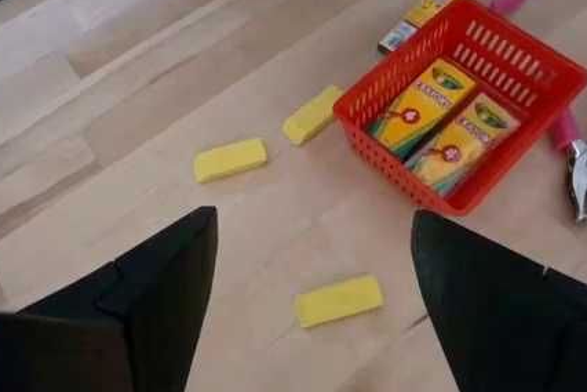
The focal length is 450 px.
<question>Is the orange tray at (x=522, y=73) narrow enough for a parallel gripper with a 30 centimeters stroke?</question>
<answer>Yep</answer>
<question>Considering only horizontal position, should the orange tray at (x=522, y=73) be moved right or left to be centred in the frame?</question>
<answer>Left</answer>
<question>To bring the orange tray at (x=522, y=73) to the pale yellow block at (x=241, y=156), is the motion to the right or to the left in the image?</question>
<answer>Left</answer>
